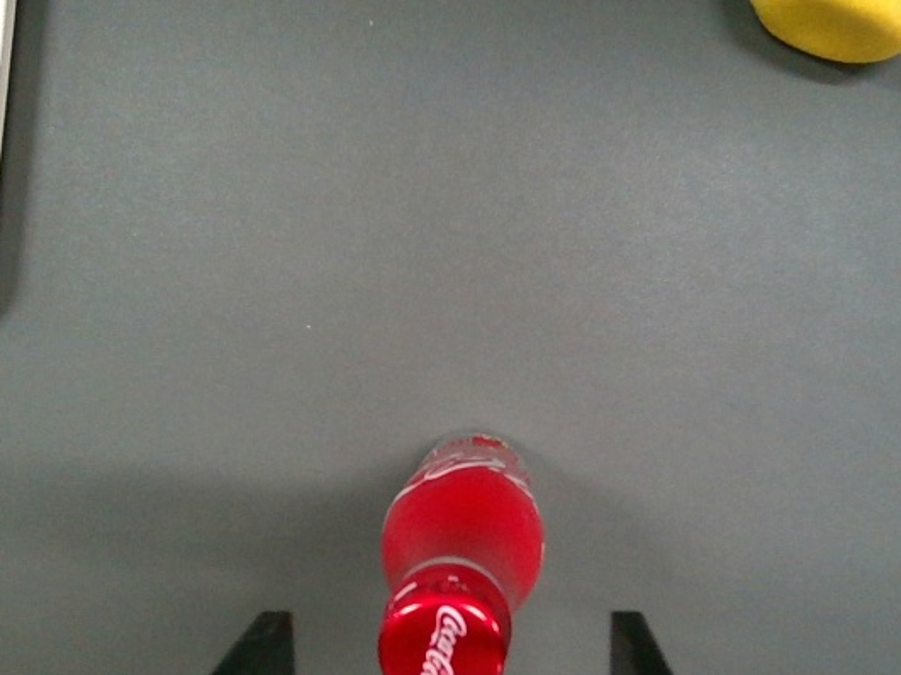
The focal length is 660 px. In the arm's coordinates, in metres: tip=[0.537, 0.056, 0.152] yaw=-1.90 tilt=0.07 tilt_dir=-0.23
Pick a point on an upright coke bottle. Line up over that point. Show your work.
Upright coke bottle: pixel (455, 587)
Going straight down, the gripper lands at: (443, 632)
Gap right in the picture ≈ 0.003 m
Gap up in the picture ≈ 0.012 m
Picture right, in the arm's axes = (cos(yaw), sin(yaw)) = (cos(-1.90), sin(-1.90)) = (-0.323, -0.946)
Picture up, in the arm's axes = (-sin(yaw), cos(yaw)) = (0.946, -0.323)
Move = gap right · picture right + gap up · picture up = 0.003 · (-0.323, -0.946) + 0.012 · (0.946, -0.323) = (0.010, -0.007) m
Target = tip + move = (0.537, 0.056) + (0.010, -0.007) = (0.547, 0.049) m
Length of the move = √(0.010² + (-0.007)²) = 0.012 m
Lined up to begin with (within 0.02 m)? 0.012 < 0.02, so yes
